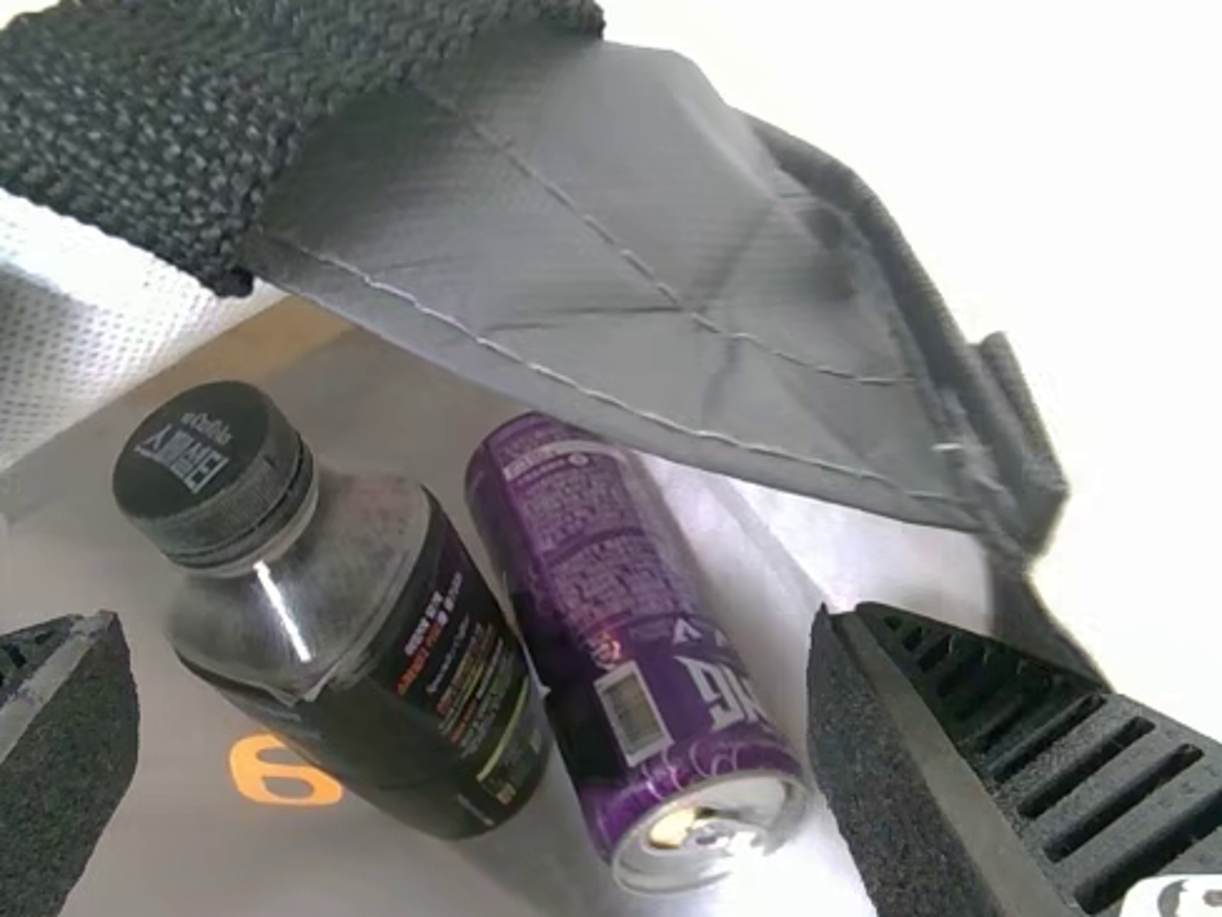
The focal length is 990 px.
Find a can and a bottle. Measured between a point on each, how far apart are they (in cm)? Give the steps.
Can: at (629, 635), depth ≈ 27.1 cm
Bottle: at (329, 635), depth ≈ 23.1 cm
Gap in the image plane ≈ 7.4 cm
Depth gap = 27.1 - 23.1 = 4.0 cm
Straight-line distance = √(gap in the image plane² + depth gap²) = √(7.4² + 4.0²) = 8.4 cm
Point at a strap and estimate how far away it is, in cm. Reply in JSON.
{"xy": [219, 124], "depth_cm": 7.5}
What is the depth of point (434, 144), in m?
0.090
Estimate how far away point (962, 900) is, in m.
0.075
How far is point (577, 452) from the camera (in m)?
0.321
